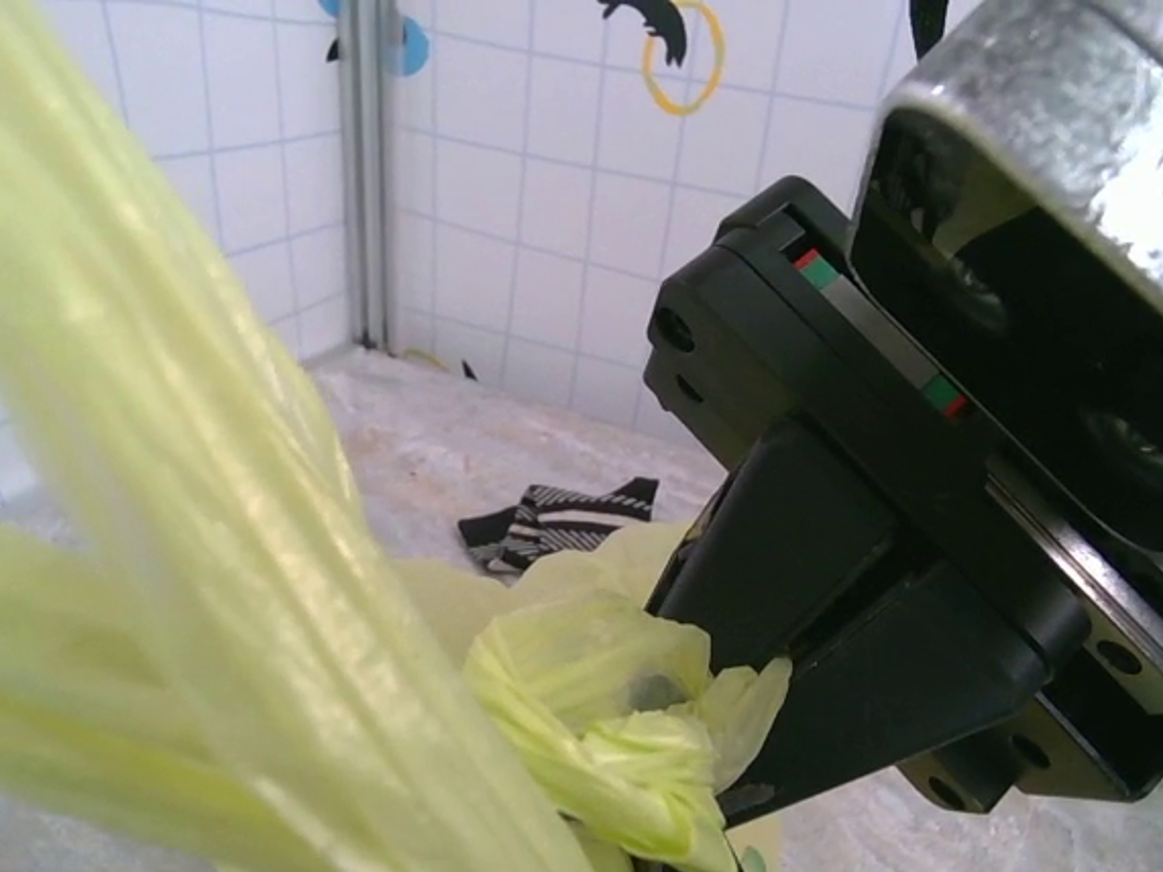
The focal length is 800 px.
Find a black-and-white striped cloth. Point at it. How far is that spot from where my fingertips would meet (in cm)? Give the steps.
Where the fingertips would meet: at (630, 768), depth ≈ 9.6 cm
Black-and-white striped cloth: at (550, 520), depth ≈ 53.7 cm
Forward = object depth - fingertip depth = 53.7 - 9.6 = 44.1 cm
Right of the fingertips ≈ -4.7 cm
Down from the fingertips ≈ -1.4 cm
Straight-line distance = √(forward² + right² + down²) = √(44.1² + (-4.7)² + (-1.4)²) = 44.4 cm
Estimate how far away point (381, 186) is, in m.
0.762
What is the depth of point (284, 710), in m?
0.082
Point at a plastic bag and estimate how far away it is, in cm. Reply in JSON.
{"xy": [229, 687], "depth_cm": 8.3}
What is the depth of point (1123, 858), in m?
0.394
